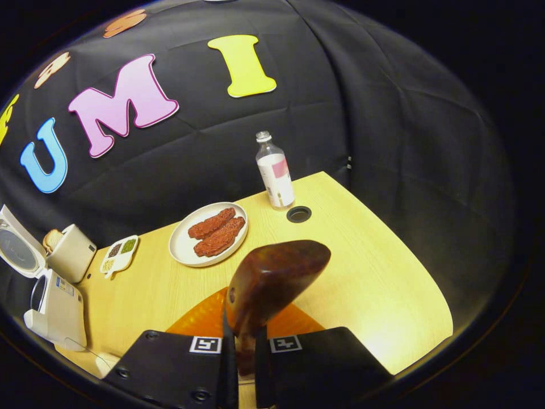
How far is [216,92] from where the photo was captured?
16.95 inches

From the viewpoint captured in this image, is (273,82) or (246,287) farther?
(273,82)

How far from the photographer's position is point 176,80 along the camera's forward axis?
0.359 meters

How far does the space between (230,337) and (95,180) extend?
0.706m

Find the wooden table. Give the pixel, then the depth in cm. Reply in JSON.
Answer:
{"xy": [150, 284], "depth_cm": 30.4}

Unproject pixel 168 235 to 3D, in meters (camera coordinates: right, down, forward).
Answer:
(-0.295, 0.101, 0.452)

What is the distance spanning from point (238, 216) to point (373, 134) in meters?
0.598

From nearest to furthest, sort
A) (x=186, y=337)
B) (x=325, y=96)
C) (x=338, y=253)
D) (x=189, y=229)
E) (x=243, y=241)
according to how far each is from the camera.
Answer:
(x=186, y=337), (x=338, y=253), (x=243, y=241), (x=189, y=229), (x=325, y=96)

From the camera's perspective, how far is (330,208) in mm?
387

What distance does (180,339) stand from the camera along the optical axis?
5.4 cm

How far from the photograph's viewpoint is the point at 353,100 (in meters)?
0.539

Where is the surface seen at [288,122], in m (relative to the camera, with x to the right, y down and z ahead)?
(0.065, -0.316, 0.565)

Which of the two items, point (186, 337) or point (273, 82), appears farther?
point (273, 82)

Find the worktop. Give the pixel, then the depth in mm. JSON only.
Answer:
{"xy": [378, 272], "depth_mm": 231}

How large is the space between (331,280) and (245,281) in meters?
0.232

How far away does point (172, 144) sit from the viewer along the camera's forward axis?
468 millimetres

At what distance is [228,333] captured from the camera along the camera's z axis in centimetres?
7.2

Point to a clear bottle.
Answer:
(274, 171)

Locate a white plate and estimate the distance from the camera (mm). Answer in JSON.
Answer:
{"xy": [208, 233], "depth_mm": 398}

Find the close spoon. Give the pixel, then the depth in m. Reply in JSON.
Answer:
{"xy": [275, 279], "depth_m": 0.058}

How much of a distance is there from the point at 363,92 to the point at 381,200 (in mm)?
500

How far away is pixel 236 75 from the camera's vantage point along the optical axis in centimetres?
41.7
